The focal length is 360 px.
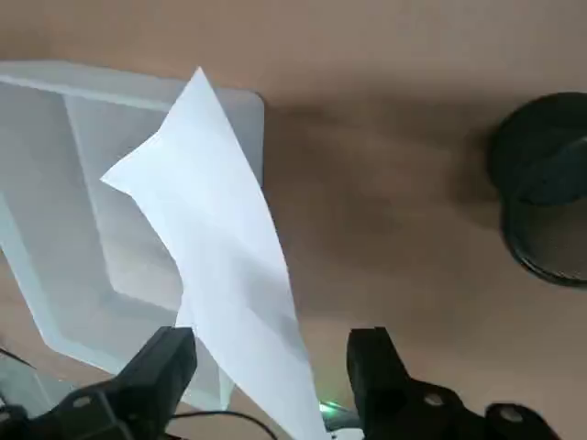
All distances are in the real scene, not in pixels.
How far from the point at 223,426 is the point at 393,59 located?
0.612 metres

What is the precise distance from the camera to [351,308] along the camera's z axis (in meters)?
0.378

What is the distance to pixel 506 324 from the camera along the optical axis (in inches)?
12.95

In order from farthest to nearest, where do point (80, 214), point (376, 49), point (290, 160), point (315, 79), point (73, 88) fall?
point (80, 214) > point (290, 160) > point (315, 79) > point (376, 49) > point (73, 88)

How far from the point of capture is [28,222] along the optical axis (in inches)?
14.21

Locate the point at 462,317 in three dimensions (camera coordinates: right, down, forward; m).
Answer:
(0.161, 0.091, 0.340)

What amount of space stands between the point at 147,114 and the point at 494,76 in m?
0.294

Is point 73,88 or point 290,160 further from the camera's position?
point 290,160

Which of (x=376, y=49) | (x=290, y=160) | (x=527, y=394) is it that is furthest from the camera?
(x=527, y=394)

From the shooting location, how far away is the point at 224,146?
164 mm

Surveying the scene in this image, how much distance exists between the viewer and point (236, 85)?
296 millimetres

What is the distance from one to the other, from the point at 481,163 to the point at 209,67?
0.758ft

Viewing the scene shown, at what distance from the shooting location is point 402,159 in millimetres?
283

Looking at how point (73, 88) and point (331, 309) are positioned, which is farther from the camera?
point (331, 309)

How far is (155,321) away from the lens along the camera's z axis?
468mm

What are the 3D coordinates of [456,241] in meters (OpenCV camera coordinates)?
(0.137, 0.015, 0.303)

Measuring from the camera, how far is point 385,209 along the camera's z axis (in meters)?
0.309

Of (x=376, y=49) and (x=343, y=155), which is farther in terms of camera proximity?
(x=343, y=155)

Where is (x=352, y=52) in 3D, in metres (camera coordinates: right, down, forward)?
(0.041, -0.124, 0.256)

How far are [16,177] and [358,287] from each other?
0.351m

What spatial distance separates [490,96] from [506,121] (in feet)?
0.067

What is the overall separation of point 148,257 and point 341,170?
27.4 cm

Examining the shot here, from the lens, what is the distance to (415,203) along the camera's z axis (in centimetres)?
29.8
